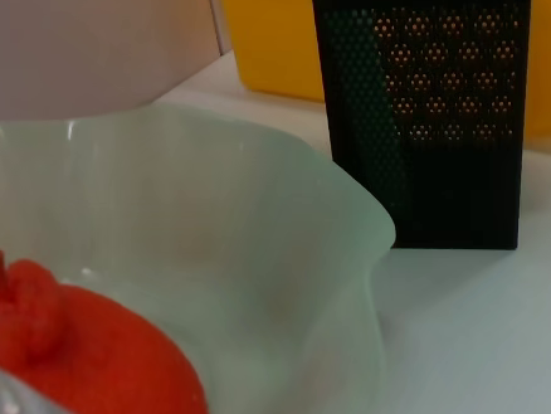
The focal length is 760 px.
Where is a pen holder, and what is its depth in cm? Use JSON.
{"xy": [429, 100], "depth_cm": 26.9}
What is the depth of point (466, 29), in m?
0.251
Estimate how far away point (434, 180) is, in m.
0.289
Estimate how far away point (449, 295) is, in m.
0.288
